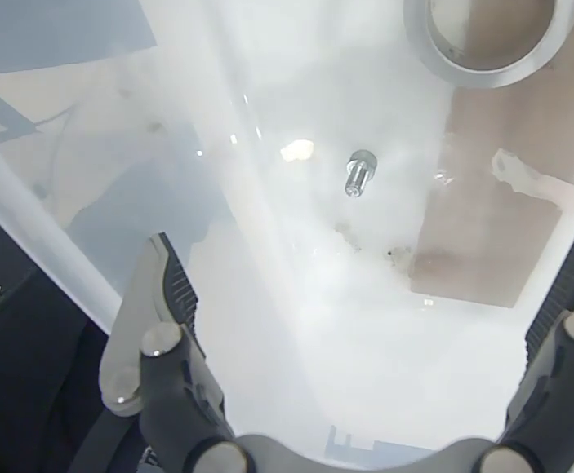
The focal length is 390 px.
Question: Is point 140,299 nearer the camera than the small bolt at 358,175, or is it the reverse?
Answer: point 140,299

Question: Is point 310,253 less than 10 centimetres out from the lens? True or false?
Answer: false

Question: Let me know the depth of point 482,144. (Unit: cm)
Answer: 14.8 centimetres

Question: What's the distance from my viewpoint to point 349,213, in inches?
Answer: 7.9 inches

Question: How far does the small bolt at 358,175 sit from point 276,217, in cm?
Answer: 6.0 centimetres

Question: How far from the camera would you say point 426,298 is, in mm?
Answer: 234 millimetres

